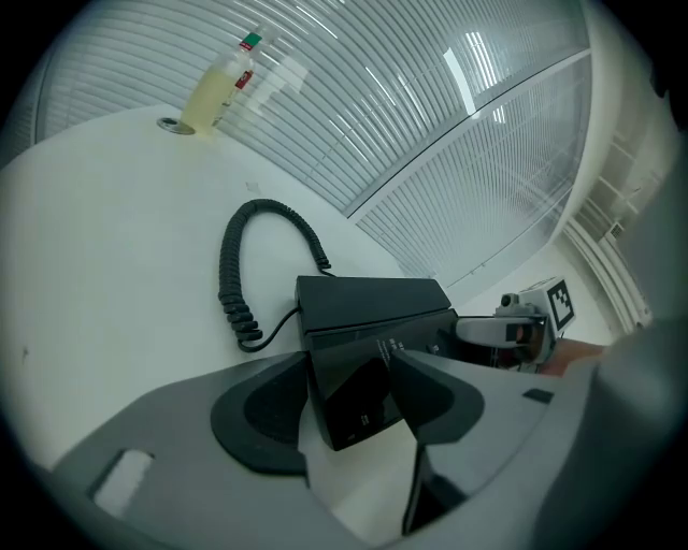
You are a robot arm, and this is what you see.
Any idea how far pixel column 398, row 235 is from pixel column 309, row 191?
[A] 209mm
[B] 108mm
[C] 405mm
C
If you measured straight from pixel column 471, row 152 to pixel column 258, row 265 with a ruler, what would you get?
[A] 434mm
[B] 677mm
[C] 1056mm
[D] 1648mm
B
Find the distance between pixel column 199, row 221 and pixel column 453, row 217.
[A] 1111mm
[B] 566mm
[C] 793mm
C
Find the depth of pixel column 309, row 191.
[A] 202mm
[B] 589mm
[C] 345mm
C
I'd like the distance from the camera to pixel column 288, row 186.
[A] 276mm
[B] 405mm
A
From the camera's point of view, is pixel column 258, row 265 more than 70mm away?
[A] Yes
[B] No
A
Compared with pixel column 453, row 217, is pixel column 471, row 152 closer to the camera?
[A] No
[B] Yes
B
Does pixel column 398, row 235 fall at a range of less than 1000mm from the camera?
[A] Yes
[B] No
A
